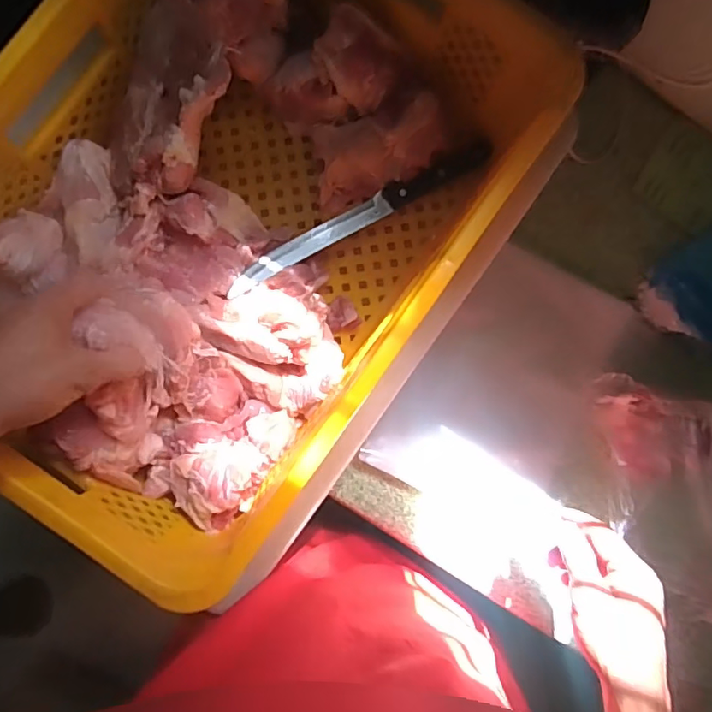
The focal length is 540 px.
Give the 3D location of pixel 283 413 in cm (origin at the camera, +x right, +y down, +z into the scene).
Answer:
(-6.7, 5.3, 49.6)

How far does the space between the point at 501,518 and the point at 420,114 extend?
1.370 ft

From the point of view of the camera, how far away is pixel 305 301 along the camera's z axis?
1.643ft

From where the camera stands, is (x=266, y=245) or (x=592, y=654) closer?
(x=592, y=654)

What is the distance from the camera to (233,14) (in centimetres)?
45.3

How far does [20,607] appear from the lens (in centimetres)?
123.5

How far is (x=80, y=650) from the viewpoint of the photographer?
122.8 centimetres

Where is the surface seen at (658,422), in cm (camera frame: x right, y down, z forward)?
(31.0, 6.8, 55.2)

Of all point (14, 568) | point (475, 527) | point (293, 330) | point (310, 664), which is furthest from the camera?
point (14, 568)

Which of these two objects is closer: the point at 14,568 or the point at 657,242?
the point at 657,242

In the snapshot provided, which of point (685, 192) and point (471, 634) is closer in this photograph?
point (471, 634)

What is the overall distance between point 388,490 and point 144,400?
0.861 ft

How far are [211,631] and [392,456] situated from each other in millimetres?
231

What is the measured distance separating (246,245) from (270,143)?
4.77 inches

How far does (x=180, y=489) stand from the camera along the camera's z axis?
18.43 inches

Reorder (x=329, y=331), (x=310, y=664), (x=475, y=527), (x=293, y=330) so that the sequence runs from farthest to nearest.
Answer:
(x=475, y=527) → (x=329, y=331) → (x=293, y=330) → (x=310, y=664)

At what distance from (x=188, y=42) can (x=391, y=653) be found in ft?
1.63

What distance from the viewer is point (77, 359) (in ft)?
1.19

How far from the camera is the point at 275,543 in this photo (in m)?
0.48

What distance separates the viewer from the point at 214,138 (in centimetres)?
54.2

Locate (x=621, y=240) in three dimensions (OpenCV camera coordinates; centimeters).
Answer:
(29.6, -12.9, 59.9)

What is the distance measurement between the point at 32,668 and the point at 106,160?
122.0 cm

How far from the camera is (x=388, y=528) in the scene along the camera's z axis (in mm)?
566
